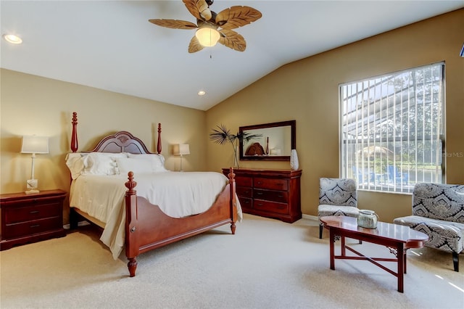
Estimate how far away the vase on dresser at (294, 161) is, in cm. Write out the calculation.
Opposite edges: (293, 149), (295, 170)
Actual size ≈ 39.9 cm
Size in pixels = √((295 − 293)² + (170 − 149)²) = 21 px
Focal length ≈ 220 px
Depth = focal length × actual size ÷ size in pixels = 220 × 39.9 ÷ 21 = 418.0 cm
